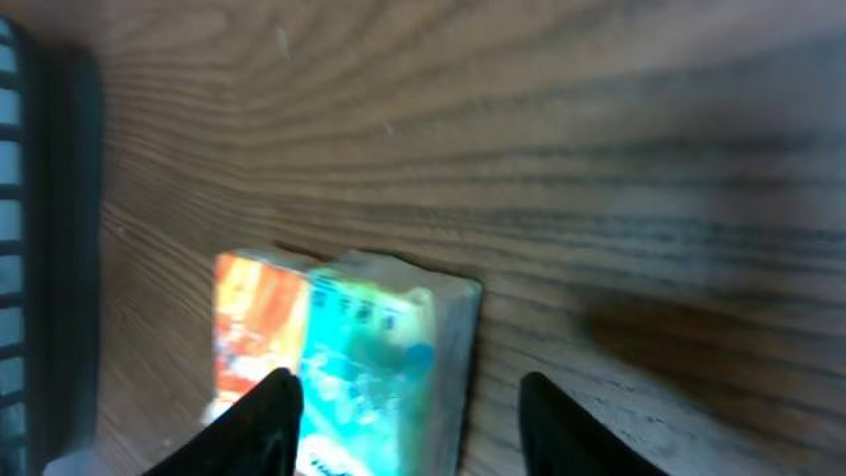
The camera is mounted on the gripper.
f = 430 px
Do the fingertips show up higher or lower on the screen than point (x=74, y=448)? higher
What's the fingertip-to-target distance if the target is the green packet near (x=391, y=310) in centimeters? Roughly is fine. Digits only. 2
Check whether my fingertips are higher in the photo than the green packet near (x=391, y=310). no
